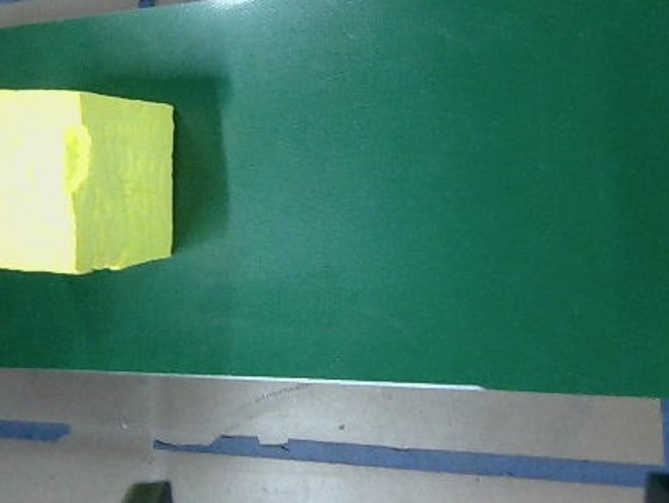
Input: point (470, 14) further than 20 in from cam
Format: JSON
Output: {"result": false}
Input: What is the distance between the camera and point (550, 170) in inches? Format: JSON
Output: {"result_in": 10.4}
Input: Find the distance between point (132, 139) and point (470, 14). Answer in inches. Format: JSON
Output: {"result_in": 5.2}
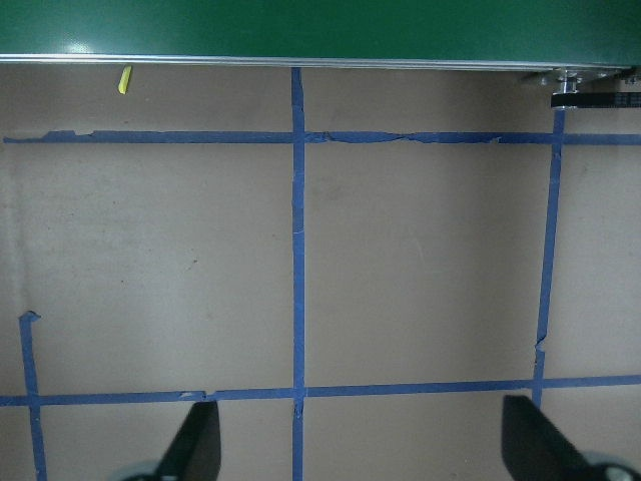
Input: point (215, 135) further than 7 in from cam
Format: JSON
Output: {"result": true}
Input: What is the distance between the camera and point (170, 344) in inches? Format: JSON
Output: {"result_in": 17.1}
Input: Find the distance between point (170, 344) and point (33, 98). Answer in inches. Format: JSON
Output: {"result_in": 9.6}
